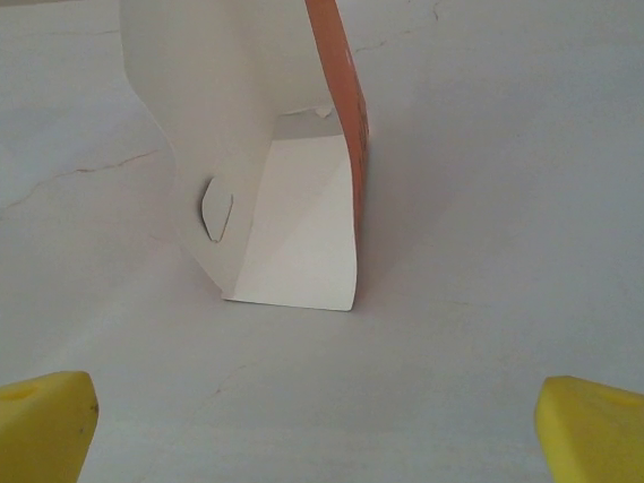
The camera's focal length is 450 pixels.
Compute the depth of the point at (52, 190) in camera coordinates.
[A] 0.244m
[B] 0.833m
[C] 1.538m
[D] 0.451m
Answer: [A] 0.244m
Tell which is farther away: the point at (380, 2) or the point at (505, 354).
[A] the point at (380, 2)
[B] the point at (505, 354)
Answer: [A] the point at (380, 2)
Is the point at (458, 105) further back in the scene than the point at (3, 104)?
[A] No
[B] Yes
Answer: [A] No
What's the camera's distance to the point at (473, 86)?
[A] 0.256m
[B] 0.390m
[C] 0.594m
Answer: [A] 0.256m
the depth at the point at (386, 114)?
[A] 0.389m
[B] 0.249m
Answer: [B] 0.249m
